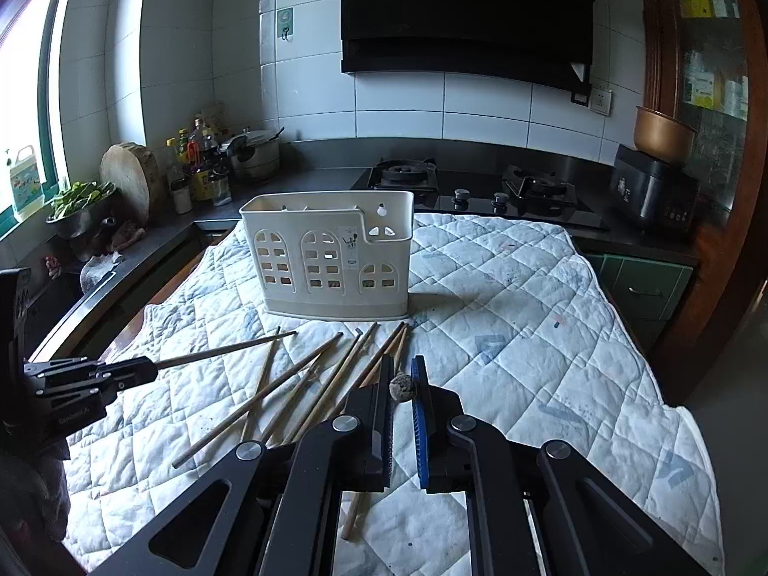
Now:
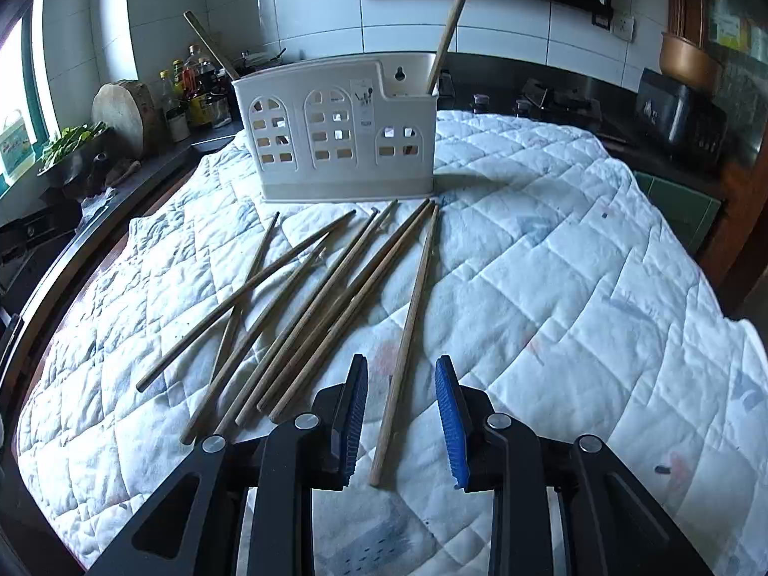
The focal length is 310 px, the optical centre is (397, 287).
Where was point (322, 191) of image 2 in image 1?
[316, 310]
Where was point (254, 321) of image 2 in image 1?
[267, 425]
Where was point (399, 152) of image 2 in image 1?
[378, 284]
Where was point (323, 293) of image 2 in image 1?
[318, 406]
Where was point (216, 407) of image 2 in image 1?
hidden
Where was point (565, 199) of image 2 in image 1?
[522, 312]
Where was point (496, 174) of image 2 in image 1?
[463, 291]
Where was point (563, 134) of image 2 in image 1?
[533, 233]
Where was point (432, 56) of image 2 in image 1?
[409, 196]
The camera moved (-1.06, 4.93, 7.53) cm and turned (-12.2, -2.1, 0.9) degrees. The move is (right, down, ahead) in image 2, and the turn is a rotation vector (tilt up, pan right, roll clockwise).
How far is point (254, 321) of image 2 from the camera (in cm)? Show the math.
Same point in image 1: (267, 425)
Lens distortion: too large to triangulate
Depth ≈ 19.6 cm
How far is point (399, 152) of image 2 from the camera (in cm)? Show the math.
Same point in image 1: (378, 284)
Lens distortion: too large to triangulate
Depth ≈ 27.0 cm
